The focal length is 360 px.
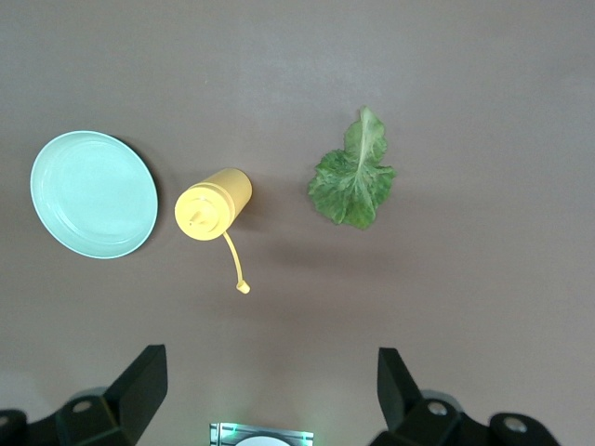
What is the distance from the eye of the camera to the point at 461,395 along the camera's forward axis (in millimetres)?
634

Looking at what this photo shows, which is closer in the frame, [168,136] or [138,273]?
[168,136]

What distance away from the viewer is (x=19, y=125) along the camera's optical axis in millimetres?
547

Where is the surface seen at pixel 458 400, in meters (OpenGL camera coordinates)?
(0.284, -0.313, -0.637)

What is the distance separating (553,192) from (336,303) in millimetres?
370

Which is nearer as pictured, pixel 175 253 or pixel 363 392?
pixel 175 253

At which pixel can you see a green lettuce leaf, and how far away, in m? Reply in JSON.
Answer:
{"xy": [353, 176], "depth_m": 0.524}

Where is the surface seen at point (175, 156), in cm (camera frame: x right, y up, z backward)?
(-19.0, 10.4, -54.7)

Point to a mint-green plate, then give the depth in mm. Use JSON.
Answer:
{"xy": [94, 192], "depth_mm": 564}

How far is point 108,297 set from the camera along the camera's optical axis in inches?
24.43

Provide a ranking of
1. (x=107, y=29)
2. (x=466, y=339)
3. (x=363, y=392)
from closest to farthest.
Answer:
(x=107, y=29), (x=466, y=339), (x=363, y=392)

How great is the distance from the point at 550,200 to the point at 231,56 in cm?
51.4

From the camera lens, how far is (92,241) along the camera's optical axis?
58.1cm

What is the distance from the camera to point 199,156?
0.545m

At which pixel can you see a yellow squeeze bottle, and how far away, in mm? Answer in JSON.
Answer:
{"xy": [213, 203], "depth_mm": 391}

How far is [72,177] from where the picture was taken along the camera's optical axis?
55.7 centimetres

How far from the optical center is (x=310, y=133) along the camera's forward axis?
52.7cm

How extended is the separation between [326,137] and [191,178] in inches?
8.47

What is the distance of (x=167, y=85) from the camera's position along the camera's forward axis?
519 mm

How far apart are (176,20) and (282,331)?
503mm
